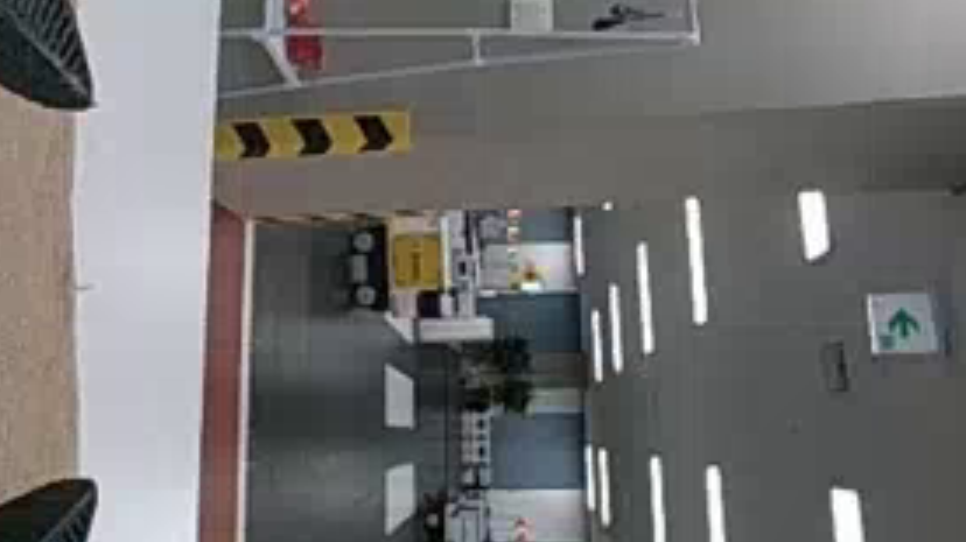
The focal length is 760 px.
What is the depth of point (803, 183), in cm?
267.4
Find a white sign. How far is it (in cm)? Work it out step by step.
Pixel: (897, 312)
Edge pixels: (869, 325), (936, 325)
Size in pixels = 936 − 869 = 67 px
Actual size ≈ 23.3 cm
Distance = focal length × actual size ÷ size in pixels = 760 × 23.3 ÷ 67 = 264.3 cm
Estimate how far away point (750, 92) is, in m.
2.10
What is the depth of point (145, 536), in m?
0.52
